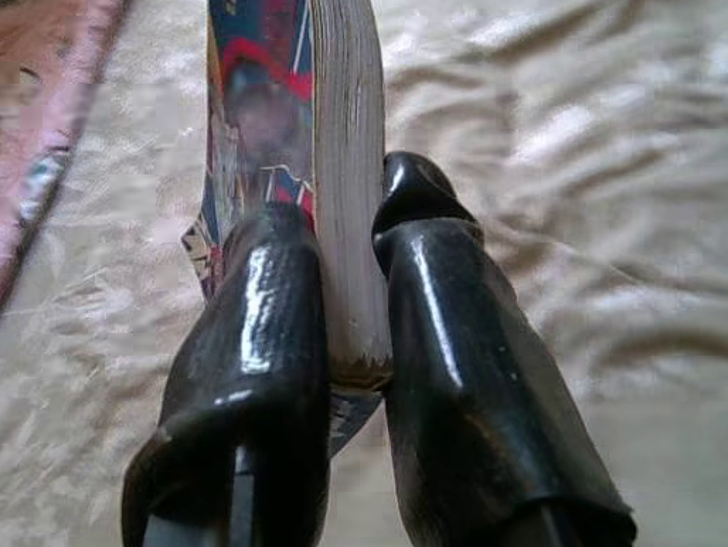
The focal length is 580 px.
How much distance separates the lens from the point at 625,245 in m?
0.381

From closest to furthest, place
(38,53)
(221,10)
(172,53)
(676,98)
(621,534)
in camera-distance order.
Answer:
(621,534) < (221,10) < (676,98) < (172,53) < (38,53)

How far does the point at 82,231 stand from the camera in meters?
0.721

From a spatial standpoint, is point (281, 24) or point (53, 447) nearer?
point (281, 24)

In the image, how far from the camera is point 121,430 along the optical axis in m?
0.508

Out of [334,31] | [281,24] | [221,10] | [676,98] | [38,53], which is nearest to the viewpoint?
[334,31]

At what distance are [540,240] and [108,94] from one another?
761mm

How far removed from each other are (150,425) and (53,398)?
0.526 feet

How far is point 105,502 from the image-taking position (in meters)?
0.474

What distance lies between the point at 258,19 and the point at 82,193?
738mm

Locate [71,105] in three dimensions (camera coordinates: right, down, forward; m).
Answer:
(-0.462, -0.265, 0.865)

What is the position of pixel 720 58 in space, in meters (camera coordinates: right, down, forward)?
(0.259, -0.157, 0.425)

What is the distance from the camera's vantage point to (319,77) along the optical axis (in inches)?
3.63

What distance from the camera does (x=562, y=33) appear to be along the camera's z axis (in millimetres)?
504

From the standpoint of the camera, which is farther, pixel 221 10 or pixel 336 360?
pixel 221 10

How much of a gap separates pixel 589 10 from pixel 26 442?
0.680m

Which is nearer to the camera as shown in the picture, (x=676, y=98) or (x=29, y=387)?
(x=676, y=98)

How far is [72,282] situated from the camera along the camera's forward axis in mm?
671

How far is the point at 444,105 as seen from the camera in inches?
20.65

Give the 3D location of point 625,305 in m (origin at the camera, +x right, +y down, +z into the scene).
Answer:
(0.162, 0.020, 0.359)

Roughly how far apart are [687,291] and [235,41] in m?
0.311

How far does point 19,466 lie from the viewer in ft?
1.791

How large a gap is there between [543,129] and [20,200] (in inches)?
27.64
